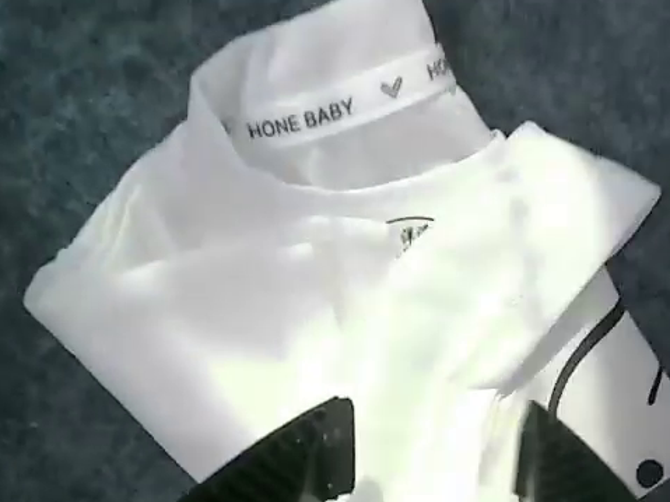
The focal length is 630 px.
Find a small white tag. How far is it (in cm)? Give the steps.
Location: (381, 91)
Edge pixels: (235, 139), (450, 67)
Size in the image = sqrt((450 - 235)^2 + (139 - 67)^2) = 227 px
Physical size ≈ 6.2 cm
Distance = focal length * physical size / size in the image = 630 * 6.2 / 227 = 17.2 cm
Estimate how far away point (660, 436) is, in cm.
21.0
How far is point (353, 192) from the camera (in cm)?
16.8
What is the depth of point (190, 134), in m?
0.170
